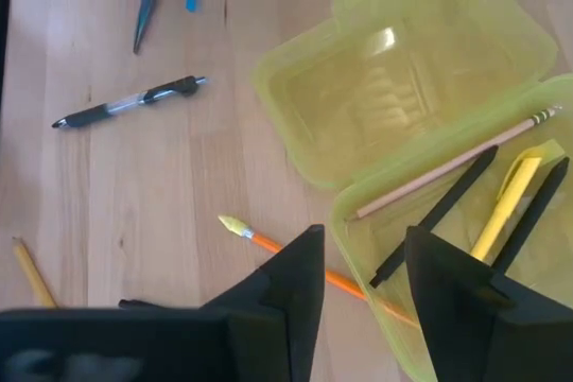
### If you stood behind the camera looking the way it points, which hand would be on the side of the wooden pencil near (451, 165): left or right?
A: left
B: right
B

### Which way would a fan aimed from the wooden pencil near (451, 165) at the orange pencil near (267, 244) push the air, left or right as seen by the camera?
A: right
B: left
B

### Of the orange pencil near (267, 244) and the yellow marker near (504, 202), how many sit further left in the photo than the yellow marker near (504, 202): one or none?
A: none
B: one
B

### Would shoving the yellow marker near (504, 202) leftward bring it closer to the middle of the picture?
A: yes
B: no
A

